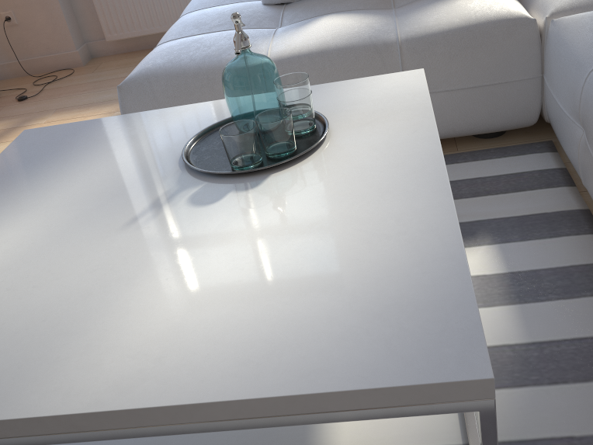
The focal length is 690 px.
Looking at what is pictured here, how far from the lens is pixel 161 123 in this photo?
5.71ft

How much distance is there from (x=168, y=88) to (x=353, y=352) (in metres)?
1.54

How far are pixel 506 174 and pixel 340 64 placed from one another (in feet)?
1.99

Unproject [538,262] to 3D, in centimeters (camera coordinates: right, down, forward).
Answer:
(59, 10, 167)

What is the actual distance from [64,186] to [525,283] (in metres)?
1.07

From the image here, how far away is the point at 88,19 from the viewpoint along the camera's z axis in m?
4.15

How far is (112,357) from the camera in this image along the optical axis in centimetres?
97

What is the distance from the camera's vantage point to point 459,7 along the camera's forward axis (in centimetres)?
215

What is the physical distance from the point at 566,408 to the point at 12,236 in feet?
3.65

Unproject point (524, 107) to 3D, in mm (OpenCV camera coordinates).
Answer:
(712, -359, 2143)

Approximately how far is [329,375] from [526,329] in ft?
2.54

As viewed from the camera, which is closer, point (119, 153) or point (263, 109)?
point (263, 109)

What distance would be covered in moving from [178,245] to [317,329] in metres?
0.37

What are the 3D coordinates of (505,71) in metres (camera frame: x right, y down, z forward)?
(0.63, -0.46, 2.08)

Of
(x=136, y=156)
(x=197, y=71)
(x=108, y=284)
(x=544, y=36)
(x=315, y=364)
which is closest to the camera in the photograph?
(x=315, y=364)

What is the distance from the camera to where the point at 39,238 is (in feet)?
4.36

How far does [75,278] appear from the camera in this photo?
1175 mm

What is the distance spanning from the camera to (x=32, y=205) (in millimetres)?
1466

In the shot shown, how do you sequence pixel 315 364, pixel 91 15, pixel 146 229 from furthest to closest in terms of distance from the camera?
pixel 91 15, pixel 146 229, pixel 315 364

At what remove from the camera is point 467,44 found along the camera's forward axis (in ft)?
6.76

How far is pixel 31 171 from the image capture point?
1634 millimetres

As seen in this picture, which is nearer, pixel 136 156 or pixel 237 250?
pixel 237 250
